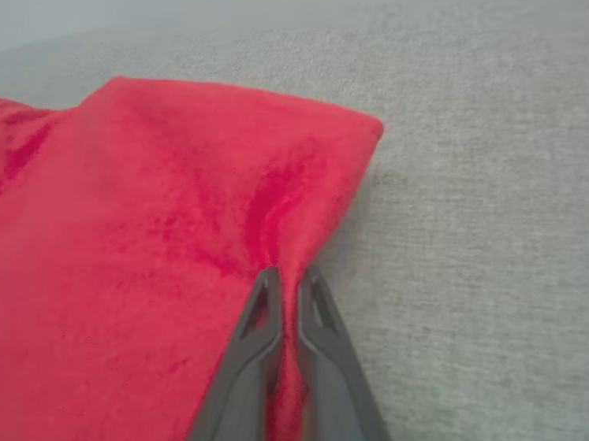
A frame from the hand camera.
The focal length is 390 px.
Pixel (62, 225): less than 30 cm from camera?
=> Yes.
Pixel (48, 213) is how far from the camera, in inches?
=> Roughly 5.6 in from the viewpoint.
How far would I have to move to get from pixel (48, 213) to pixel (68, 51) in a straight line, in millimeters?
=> 277 mm
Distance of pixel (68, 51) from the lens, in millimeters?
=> That's 347 mm.
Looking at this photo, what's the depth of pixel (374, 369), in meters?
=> Estimated at 0.104 m.
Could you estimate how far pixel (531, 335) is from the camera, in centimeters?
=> Depth: 10.0 cm.
